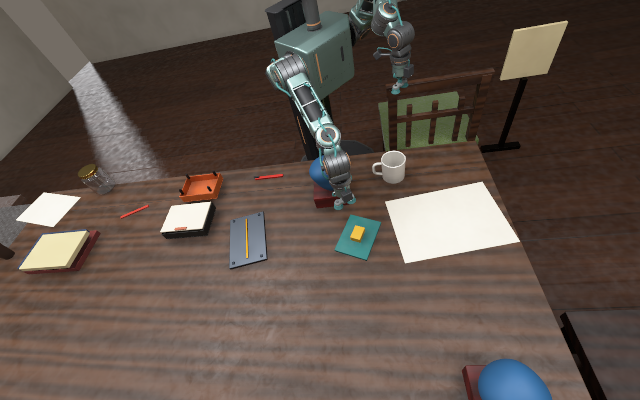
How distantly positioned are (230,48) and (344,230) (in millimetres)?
4116

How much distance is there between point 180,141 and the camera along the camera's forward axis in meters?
3.03

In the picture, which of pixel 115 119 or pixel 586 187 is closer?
pixel 586 187

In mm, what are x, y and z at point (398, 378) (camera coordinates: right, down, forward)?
(203, 461, 777)

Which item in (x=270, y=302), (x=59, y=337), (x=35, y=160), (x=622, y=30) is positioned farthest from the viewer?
(x=35, y=160)

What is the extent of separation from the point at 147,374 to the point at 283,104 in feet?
8.71

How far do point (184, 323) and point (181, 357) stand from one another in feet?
0.34

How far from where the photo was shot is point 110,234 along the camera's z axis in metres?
1.31

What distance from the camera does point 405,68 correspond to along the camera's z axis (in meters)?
1.03

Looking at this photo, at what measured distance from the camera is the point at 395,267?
96.5 centimetres

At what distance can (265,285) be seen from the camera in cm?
101.4

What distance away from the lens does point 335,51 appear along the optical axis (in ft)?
4.41

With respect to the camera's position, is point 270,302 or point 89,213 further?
point 89,213

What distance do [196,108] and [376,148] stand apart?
216.2 cm

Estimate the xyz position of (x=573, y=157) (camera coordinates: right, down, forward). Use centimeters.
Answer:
(169.0, -28.3, 200.7)

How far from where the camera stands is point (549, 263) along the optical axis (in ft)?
5.30

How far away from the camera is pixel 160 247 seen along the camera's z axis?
1.21m

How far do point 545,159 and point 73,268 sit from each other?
2700 millimetres

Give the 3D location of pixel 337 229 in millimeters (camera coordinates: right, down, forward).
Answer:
(64, 108, 1098)

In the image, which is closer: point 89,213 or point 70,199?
point 89,213

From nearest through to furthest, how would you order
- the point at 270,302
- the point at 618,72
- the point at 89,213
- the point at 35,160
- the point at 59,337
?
1. the point at 270,302
2. the point at 59,337
3. the point at 89,213
4. the point at 618,72
5. the point at 35,160

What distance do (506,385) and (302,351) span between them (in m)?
0.50

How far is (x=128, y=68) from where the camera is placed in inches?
177.86
